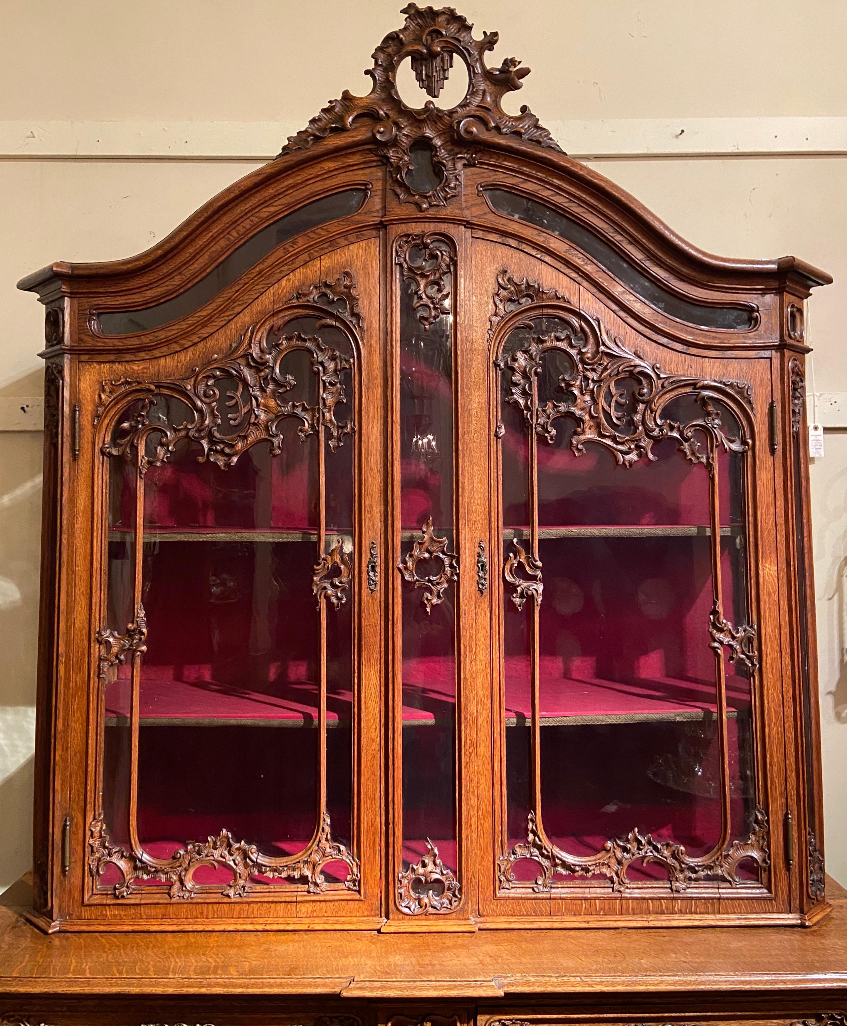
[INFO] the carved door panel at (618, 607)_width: 0.5 metres
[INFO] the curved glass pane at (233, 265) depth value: 1.9 metres
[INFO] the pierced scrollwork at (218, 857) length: 0.5 metres
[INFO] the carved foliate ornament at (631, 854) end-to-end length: 0.5 metres
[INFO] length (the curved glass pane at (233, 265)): 0.5 metres
